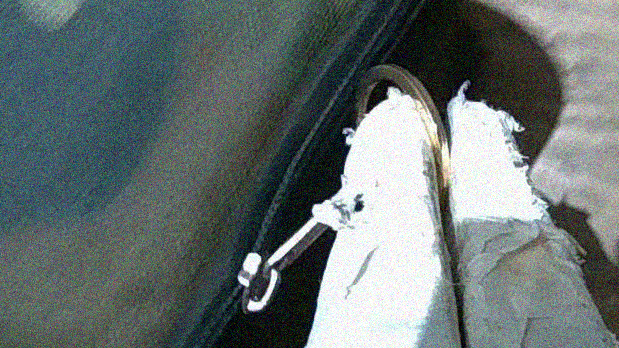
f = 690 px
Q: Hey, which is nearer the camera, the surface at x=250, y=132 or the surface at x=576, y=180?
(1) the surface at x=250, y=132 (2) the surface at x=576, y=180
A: 1
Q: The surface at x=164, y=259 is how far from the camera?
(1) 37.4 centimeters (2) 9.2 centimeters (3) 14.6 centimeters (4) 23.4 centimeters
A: 3
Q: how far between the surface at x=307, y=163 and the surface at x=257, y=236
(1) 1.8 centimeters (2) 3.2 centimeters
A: 1
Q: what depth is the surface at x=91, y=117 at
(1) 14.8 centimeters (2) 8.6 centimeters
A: 1
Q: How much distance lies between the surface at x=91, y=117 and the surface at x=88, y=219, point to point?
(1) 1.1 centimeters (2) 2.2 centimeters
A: 2
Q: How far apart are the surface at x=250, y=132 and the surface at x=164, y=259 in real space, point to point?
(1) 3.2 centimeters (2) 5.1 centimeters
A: 1
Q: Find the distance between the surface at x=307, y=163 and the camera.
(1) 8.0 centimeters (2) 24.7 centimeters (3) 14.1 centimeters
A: 3
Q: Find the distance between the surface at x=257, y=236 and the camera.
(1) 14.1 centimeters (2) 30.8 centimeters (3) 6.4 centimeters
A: 1
